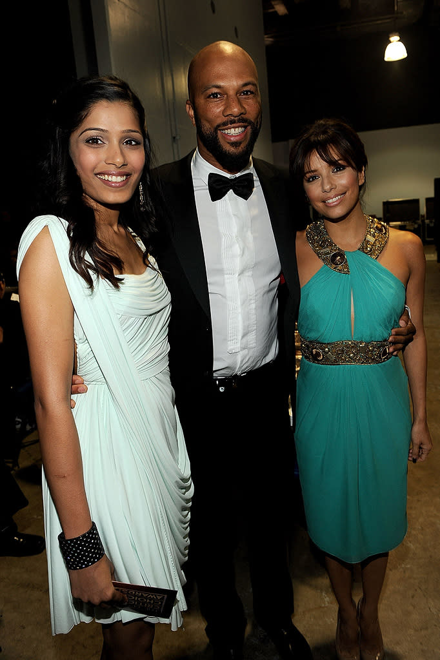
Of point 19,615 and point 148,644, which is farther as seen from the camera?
point 19,615

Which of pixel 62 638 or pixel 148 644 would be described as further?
pixel 62 638

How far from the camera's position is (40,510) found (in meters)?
3.16

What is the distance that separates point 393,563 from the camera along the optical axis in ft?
7.98

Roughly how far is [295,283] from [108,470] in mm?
900

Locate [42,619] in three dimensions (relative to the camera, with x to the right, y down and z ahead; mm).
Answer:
(-773, 1261, 2264)

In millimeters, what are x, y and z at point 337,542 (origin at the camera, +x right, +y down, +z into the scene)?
(411, 741, 1814)

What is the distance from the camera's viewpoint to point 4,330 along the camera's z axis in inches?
143

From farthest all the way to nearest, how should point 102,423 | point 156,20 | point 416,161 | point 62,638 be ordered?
point 416,161 → point 156,20 → point 62,638 → point 102,423

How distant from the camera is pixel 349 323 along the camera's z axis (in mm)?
1717

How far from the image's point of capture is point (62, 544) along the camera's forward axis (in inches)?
47.7

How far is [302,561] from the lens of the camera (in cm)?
249

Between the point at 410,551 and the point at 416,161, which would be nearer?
the point at 410,551

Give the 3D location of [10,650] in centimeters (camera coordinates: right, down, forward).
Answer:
(-85, 130, 210)

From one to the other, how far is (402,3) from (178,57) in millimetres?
8163

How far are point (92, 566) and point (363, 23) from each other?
12.2m

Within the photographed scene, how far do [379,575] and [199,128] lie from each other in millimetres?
1780

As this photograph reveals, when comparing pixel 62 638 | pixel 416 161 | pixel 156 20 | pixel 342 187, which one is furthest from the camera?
pixel 416 161

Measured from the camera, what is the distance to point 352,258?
175 centimetres

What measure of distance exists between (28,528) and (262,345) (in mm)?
1968

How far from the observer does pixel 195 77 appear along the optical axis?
2025mm

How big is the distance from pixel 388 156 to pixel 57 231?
16007 mm

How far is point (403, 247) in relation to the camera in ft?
5.81
